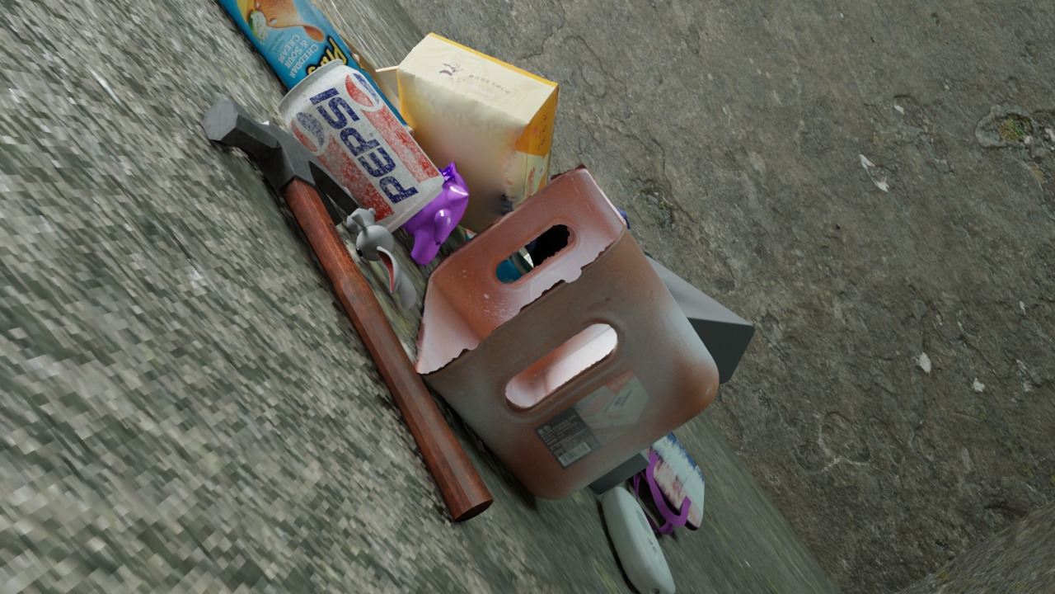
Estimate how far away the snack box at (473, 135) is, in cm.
77.9
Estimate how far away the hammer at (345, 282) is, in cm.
48.5
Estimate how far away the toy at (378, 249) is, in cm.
58.9
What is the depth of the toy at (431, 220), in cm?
71.8
